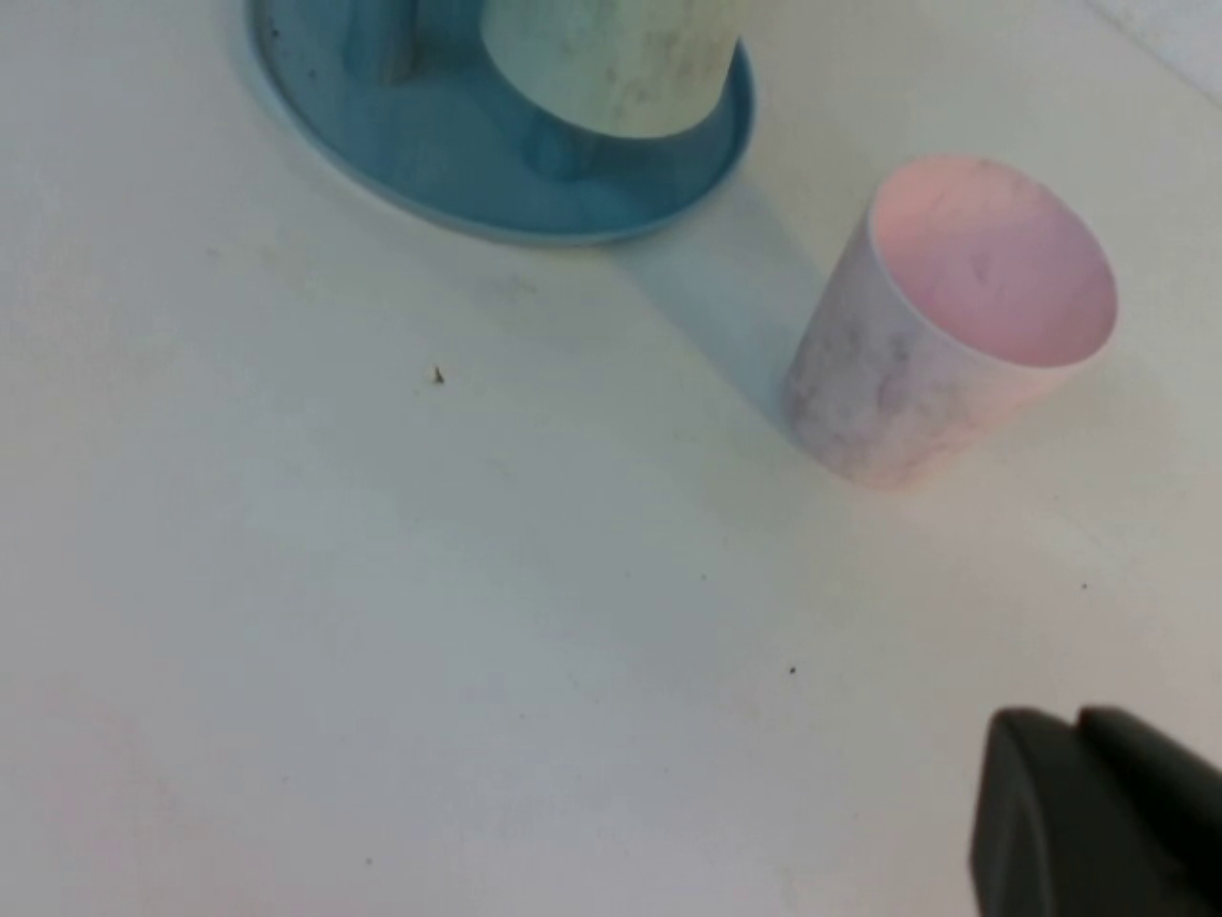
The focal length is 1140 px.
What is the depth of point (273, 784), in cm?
28.5
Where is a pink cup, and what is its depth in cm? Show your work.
Position in the image: (969, 297)
Edges: (875, 486), (1035, 184)
Span in pixels = sqrt((1035 - 875)^2 + (486 - 184)^2) = 342 px
Physical span: about 10.3 cm
Distance = focal length * physical span / span in pixels = 1140 * 10.3 / 342 = 34.3 cm
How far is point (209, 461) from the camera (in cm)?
32.4
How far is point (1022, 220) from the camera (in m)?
0.35
